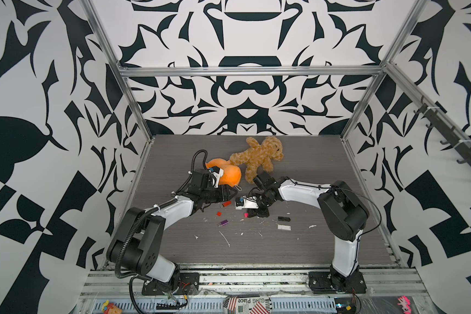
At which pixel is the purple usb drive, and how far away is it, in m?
(224, 223), 0.898 m
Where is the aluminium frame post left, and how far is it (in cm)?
(110, 54), 86.5 cm
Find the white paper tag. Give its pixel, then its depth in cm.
(284, 227), 88.4 cm
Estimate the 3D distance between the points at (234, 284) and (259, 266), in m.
0.116
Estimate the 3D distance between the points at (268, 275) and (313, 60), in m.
0.920
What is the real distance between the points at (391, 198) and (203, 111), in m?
0.982
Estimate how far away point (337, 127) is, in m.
1.236
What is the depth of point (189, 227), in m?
0.883
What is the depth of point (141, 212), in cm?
48.7
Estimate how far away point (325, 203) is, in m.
0.510
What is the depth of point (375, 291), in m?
0.739
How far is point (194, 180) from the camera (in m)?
0.723
